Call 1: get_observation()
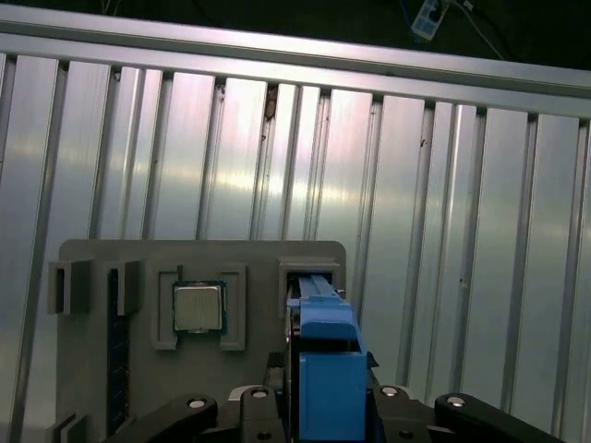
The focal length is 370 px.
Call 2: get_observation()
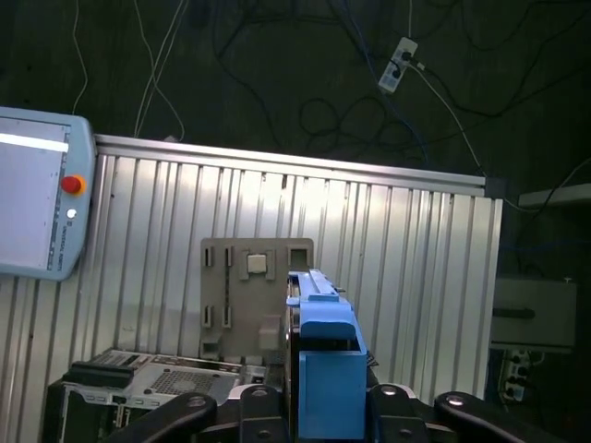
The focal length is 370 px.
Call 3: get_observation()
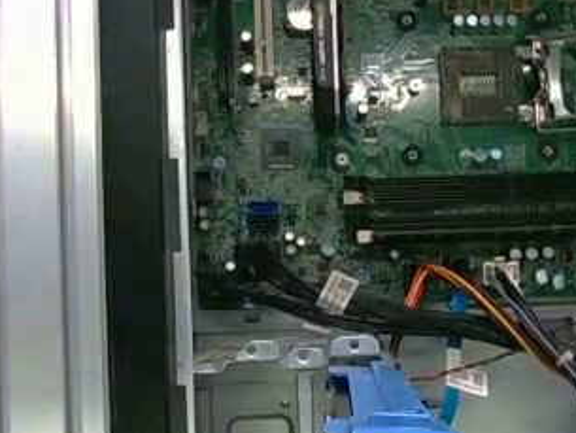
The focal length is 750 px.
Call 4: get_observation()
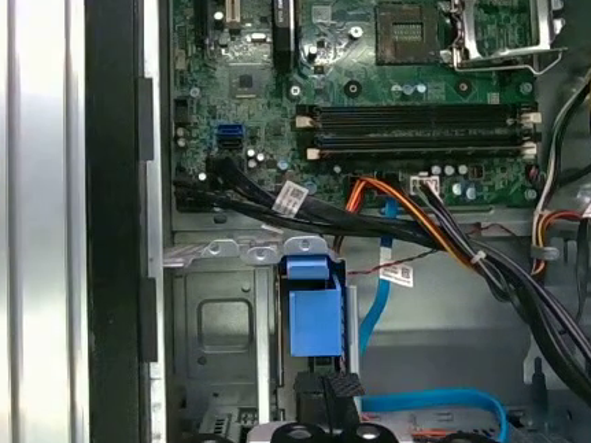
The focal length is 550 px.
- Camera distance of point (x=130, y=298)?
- 0.200 meters
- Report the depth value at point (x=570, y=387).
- 0.263 meters
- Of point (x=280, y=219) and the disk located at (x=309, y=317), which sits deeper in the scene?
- Point (x=280, y=219)
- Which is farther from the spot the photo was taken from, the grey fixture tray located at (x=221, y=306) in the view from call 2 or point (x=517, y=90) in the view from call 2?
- Point (x=517, y=90) in the view from call 2
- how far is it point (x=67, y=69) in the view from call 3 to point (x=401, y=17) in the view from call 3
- 0.190 meters
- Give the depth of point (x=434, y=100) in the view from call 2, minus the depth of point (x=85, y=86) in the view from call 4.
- 1.334 meters
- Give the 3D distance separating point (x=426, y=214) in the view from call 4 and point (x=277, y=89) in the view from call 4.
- 0.127 meters
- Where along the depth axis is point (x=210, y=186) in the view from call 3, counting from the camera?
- 0.402 meters
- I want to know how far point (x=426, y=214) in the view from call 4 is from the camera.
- 0.320 meters
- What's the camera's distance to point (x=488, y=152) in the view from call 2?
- 1.529 meters
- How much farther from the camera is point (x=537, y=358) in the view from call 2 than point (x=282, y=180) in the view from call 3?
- 1.074 meters
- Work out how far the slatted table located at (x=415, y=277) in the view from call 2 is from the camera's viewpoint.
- 0.688 meters
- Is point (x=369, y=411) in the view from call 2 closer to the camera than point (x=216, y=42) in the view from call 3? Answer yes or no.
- Yes
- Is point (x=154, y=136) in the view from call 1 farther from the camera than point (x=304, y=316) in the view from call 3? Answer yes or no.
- No
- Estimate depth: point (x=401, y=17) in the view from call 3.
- 0.418 meters
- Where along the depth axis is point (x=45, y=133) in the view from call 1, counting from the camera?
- 0.274 meters
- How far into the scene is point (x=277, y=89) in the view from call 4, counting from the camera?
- 0.357 meters
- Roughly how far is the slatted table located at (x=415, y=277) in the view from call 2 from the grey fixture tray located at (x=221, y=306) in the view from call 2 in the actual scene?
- 0.365 meters
